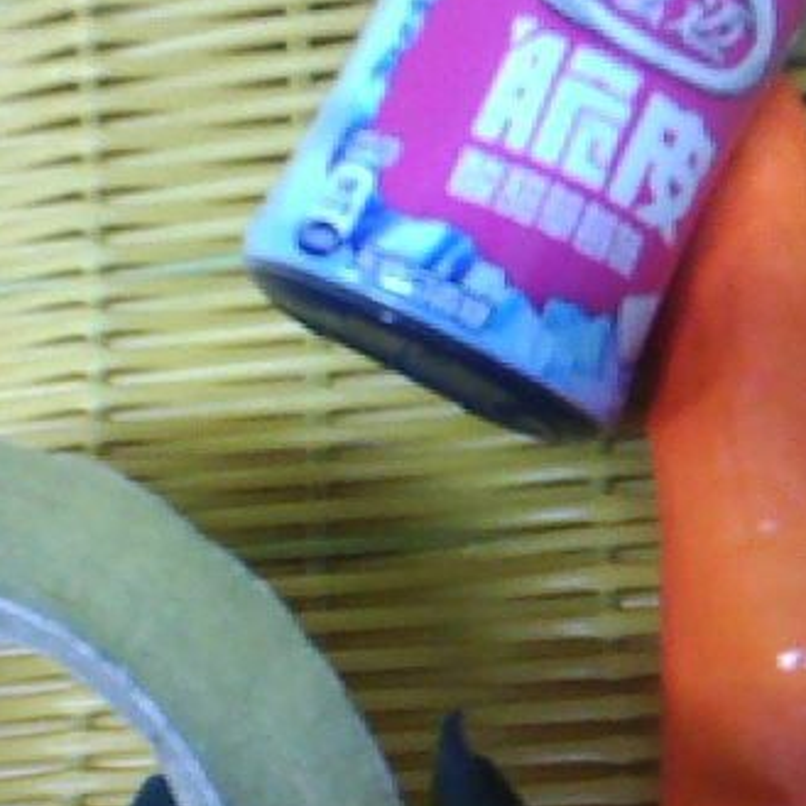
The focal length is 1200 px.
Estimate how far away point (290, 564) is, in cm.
16.8
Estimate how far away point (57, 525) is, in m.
0.098
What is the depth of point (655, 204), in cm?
12.7
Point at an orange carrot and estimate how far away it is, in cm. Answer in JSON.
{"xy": [797, 709], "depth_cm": 12.2}
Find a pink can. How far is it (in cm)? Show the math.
Location: (552, 170)
Opposite edges: (359, 46), (695, 212)
Apparent span = √((695 − 359)² + (212 − 46)²) = 375 px
Physical span ≈ 4.2 cm
Distance = focal length × physical span / apparent span = 1200 × 4.2 / 375 = 13.4 cm
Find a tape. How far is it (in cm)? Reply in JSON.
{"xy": [15, 562], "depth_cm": 9.8}
